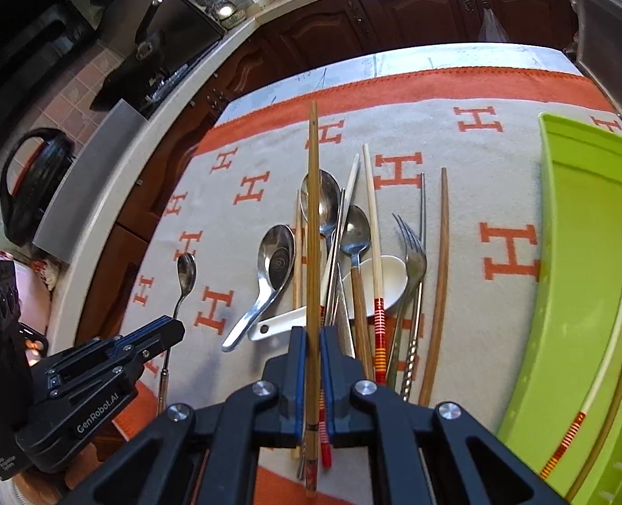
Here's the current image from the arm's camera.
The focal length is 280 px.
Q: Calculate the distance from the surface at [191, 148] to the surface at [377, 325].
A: 58.4 centimeters
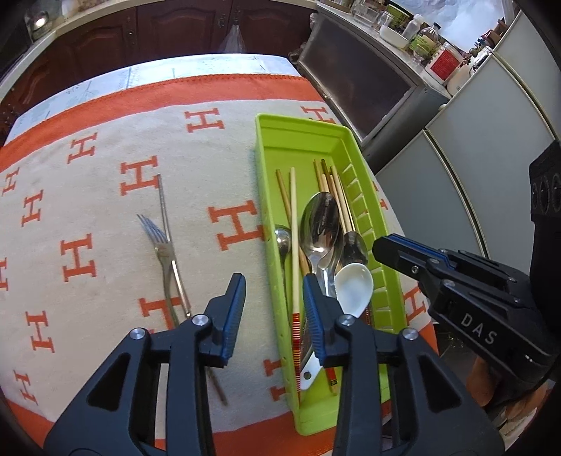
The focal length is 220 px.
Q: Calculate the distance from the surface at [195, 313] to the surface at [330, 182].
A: 19.9 centimeters
